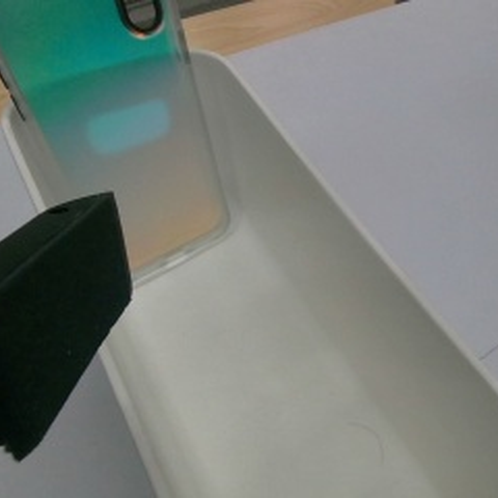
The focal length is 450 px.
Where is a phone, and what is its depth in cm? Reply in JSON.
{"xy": [90, 57], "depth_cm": 18.7}
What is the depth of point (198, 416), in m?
0.209
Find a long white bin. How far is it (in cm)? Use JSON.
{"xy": [303, 391], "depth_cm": 21.9}
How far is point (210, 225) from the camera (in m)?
0.261
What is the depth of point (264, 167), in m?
0.213
